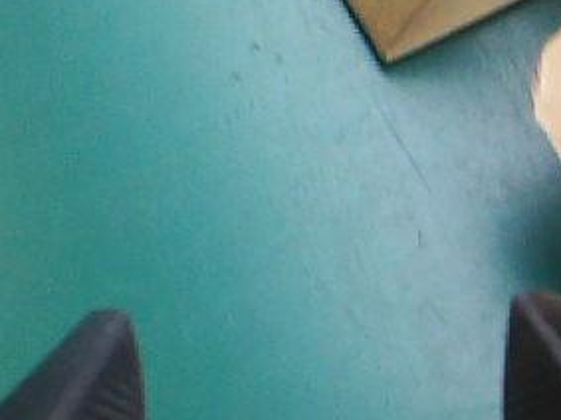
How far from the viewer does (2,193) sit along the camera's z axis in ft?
1.149

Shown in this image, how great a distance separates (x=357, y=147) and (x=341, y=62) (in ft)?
0.109

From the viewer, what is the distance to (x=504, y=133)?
1.072ft

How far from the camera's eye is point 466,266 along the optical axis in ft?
1.036

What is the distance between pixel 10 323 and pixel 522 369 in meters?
0.255

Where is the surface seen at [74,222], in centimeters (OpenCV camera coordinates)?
(-7.1, 0.4, 34.2)

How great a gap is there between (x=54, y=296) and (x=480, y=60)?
6.53 inches

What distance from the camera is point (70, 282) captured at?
1.103 feet

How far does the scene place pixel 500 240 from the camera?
316mm

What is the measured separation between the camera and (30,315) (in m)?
0.335

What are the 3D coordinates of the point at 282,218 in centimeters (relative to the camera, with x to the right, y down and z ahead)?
(0.1, 0.3, 33.1)

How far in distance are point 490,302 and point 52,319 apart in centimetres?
14.3

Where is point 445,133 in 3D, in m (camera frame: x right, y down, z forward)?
(0.056, -0.026, 0.330)

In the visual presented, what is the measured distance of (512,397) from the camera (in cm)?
11.5

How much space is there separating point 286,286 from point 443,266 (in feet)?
0.168

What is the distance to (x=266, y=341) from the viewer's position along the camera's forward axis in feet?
1.047

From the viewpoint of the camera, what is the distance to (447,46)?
0.339m

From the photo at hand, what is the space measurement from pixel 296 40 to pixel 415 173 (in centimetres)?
6.7
